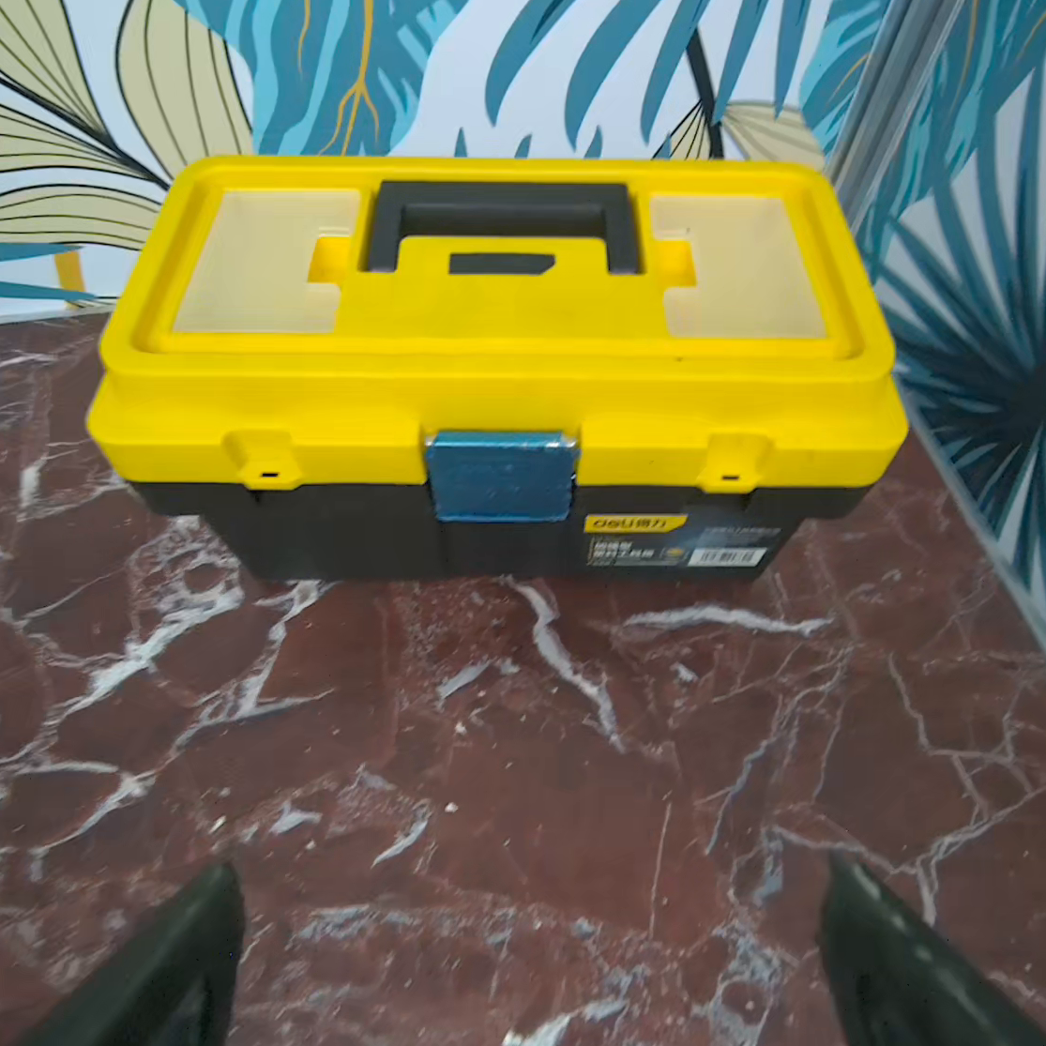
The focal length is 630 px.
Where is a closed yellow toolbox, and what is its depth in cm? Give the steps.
Pixel: (492, 367)
Opposite edges: (103, 365), (891, 374)
Apparent span = sqrt((891 - 103)^2 + (374 - 365)^2) = 788 px
True span: about 32.2 cm
Depth = focal length * true span / apparent span = 630 * 32.2 / 788 = 25.7 cm
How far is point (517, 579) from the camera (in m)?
0.414
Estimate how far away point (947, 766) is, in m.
0.361
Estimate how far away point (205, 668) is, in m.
0.381
